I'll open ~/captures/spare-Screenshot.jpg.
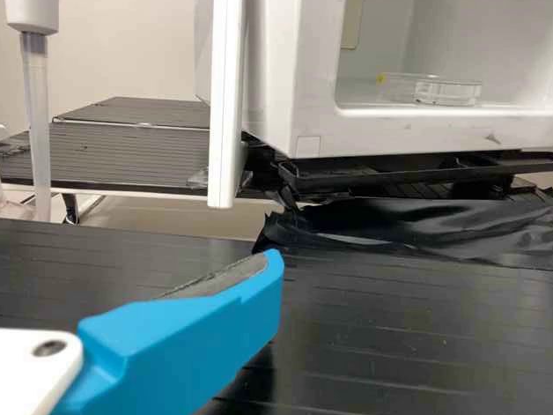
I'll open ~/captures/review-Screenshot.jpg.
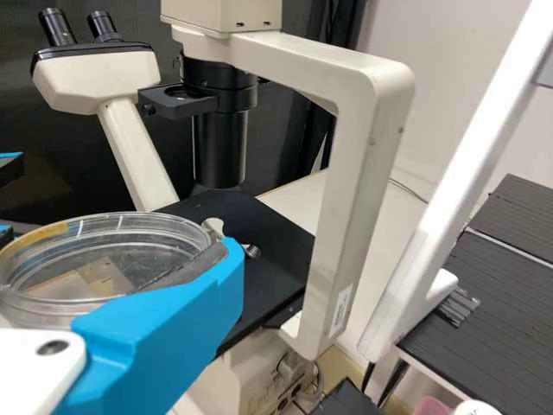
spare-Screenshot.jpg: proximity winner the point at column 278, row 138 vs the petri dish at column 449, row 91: point at column 278, row 138
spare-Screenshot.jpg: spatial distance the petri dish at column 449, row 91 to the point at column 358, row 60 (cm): 19.7
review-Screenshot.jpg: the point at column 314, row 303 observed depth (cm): 28.0
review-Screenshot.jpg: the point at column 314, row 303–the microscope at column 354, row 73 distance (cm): 16.0
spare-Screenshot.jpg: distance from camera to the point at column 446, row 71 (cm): 45.0
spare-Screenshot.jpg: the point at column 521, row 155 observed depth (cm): 38.2
